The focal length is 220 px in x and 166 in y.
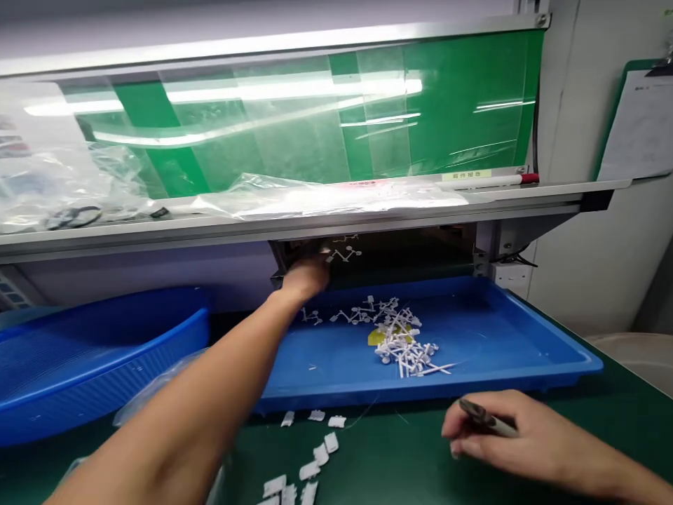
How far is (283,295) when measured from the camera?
349mm

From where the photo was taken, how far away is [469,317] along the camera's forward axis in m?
0.507

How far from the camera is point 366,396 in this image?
31.3cm

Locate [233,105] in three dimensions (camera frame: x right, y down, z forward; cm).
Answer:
(-19.0, -36.8, 46.5)

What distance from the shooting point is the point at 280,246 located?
0.698 meters

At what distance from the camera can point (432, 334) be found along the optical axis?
1.509ft

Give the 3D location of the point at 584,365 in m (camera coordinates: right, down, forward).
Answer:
(0.346, 0.212, 0.255)

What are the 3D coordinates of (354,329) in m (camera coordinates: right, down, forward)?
(0.045, 0.244, 0.539)

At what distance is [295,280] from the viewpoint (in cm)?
39.3

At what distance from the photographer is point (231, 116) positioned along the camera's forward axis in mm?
473

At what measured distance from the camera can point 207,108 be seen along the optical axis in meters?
0.467

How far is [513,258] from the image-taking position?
531mm
